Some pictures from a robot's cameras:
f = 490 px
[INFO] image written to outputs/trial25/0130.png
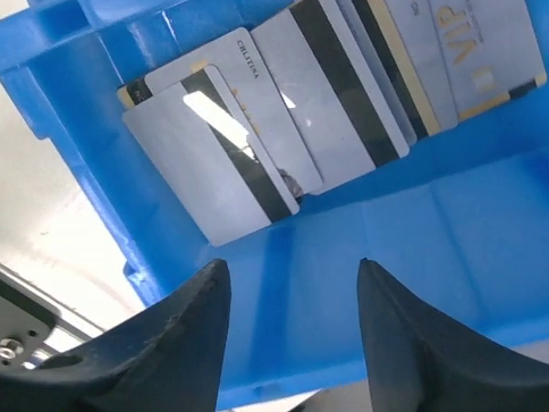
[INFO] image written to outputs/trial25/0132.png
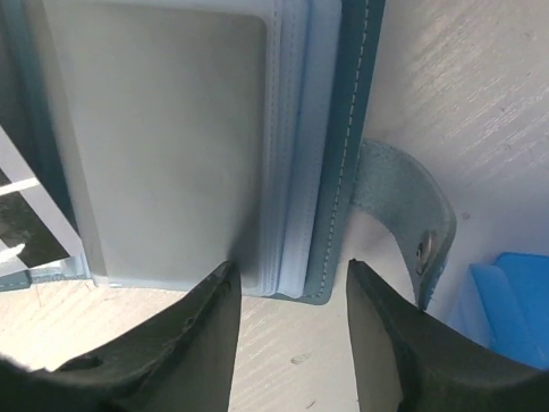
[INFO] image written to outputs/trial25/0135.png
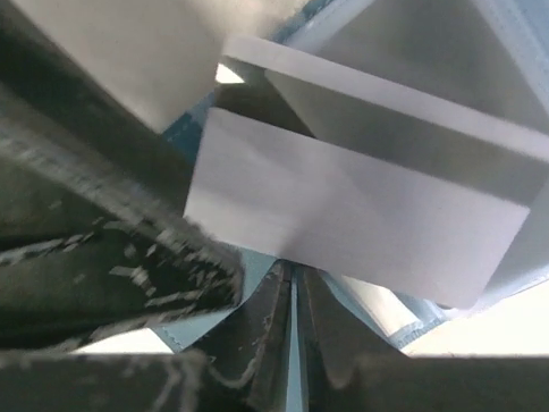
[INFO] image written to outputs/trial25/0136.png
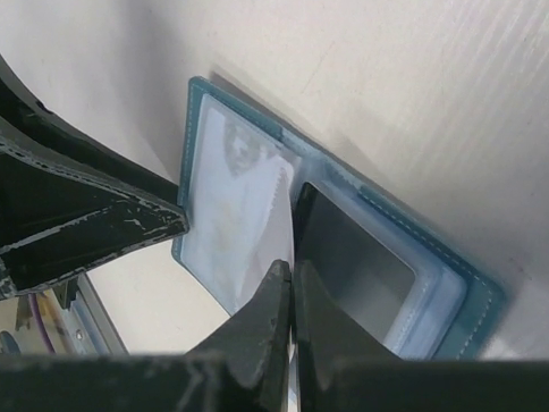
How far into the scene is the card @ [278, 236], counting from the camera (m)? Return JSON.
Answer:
{"answer_m": 0.194}
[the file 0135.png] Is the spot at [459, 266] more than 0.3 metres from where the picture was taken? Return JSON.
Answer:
{"answer": false}
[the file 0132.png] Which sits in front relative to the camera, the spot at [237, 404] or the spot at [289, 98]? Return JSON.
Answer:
{"answer": "spot at [289, 98]"}
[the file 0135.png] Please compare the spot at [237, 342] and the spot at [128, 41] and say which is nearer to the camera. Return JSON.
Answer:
{"answer": "spot at [237, 342]"}
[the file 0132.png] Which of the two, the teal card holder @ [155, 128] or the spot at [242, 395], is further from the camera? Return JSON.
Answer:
{"answer": "spot at [242, 395]"}
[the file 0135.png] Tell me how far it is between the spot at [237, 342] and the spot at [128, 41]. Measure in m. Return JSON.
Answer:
{"answer_m": 0.099}
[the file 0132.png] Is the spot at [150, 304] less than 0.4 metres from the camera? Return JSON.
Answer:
{"answer": true}
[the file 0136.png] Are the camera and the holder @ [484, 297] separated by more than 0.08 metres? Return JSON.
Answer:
{"answer": true}
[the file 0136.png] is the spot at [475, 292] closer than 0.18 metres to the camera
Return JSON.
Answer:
{"answer": true}
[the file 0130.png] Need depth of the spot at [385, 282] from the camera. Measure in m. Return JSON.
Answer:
{"answer_m": 0.119}
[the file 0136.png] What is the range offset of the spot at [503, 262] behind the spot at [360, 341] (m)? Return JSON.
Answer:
{"answer_m": 0.049}
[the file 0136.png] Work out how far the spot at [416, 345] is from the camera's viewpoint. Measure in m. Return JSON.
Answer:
{"answer_m": 0.152}
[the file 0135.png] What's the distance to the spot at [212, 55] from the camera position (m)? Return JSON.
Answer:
{"answer_m": 0.138}
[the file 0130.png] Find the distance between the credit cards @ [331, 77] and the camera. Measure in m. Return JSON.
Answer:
{"answer_m": 0.228}
